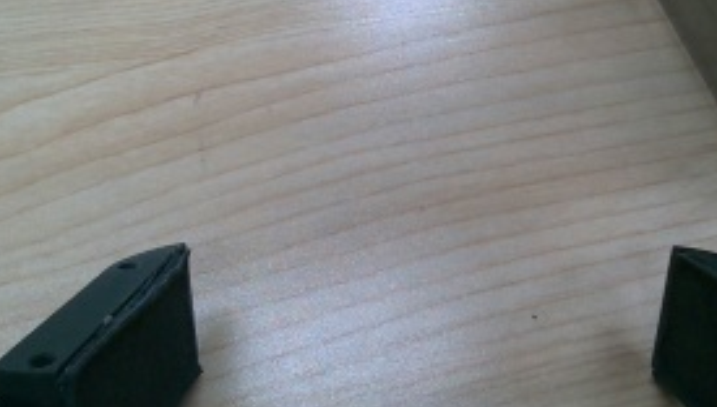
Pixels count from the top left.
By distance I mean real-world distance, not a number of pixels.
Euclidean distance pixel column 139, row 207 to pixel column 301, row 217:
33 millimeters
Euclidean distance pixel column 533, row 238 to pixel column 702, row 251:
34 millimeters
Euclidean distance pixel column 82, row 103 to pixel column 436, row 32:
85 millimeters
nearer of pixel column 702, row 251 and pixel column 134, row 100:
Pixel column 702, row 251
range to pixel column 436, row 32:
142 millimeters
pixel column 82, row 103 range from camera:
132 millimeters
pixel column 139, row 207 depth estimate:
117 millimeters
